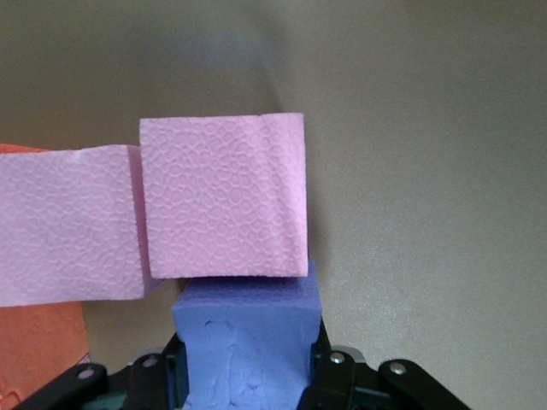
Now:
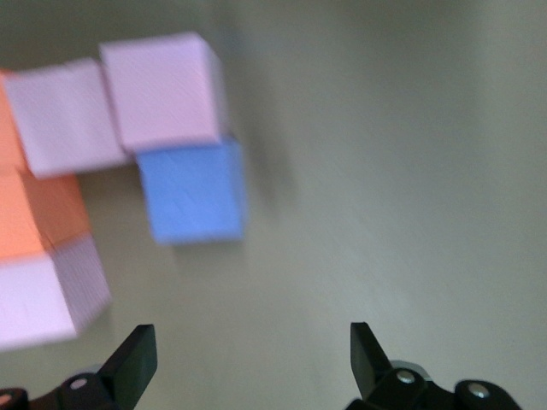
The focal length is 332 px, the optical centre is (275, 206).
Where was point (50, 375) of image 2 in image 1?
out of view
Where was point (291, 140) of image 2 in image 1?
[390, 260]
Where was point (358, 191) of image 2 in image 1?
[480, 339]
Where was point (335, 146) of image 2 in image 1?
[453, 273]
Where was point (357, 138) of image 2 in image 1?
[486, 265]
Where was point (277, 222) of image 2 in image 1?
hidden
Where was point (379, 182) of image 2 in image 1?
[511, 329]
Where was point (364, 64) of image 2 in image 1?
[505, 164]
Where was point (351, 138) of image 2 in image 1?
[477, 265]
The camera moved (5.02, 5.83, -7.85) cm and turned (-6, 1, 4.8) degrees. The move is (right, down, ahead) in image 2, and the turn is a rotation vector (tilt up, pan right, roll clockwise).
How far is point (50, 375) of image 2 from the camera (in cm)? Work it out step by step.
Match in image 1: out of view, so can't triangulate
Depth by eye ≈ 30.8 cm
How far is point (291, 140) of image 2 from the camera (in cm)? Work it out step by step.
Match in image 1: (390, 260)
Lens distortion: small
Corrected for the turn = (390, 260) rotated by (6, -1, -4.8) degrees = (385, 215)
Shift in x = 385 - 291 = 94 px
Pixels from centre = 385 - 275 = 110 px
Depth = (focal length * move right - pixels from centre * move ahead) / shift = (332 * 5.02 - 110 * (-7.85)) / 94 = (1666.64 - (-863.5)) / 94 = 2530.14 / 94 = 26.9 cm
